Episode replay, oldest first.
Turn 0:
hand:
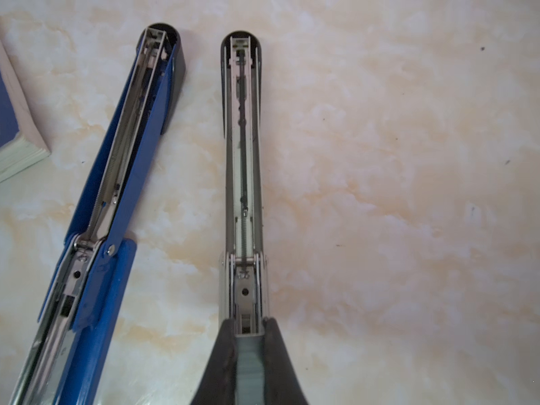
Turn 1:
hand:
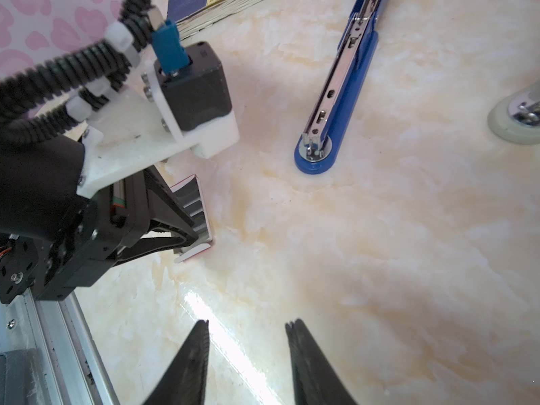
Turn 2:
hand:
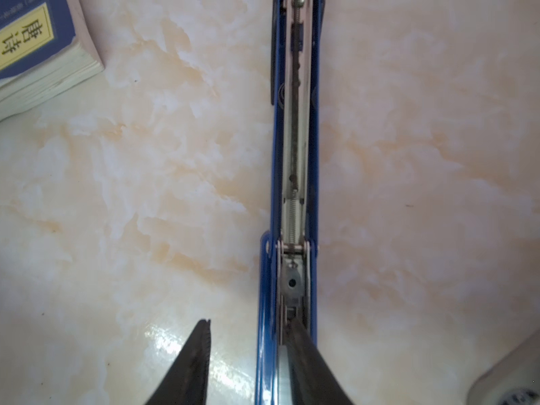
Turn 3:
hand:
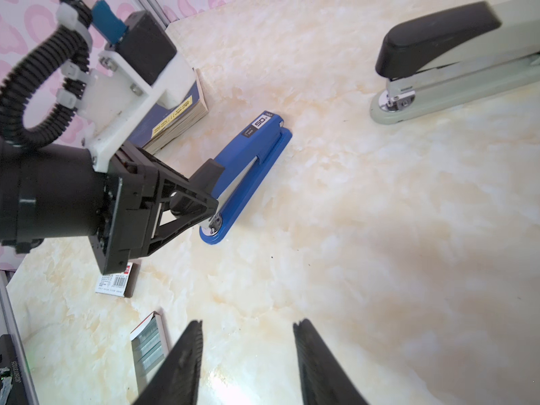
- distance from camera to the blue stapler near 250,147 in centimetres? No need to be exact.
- Roughly 23 centimetres.
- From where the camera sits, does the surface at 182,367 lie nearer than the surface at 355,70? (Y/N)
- Y.
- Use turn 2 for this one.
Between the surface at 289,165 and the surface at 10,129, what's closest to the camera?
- The surface at 289,165.
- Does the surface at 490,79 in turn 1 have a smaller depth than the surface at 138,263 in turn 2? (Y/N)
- N.
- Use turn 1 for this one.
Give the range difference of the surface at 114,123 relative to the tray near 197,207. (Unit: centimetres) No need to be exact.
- Roughly -11 centimetres.
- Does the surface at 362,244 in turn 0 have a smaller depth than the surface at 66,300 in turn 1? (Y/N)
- Y.
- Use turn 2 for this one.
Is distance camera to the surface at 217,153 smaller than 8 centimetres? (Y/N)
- N.
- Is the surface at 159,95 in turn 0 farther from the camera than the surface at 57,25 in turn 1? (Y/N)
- N.
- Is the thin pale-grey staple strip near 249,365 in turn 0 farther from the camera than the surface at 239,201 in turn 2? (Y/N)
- N.
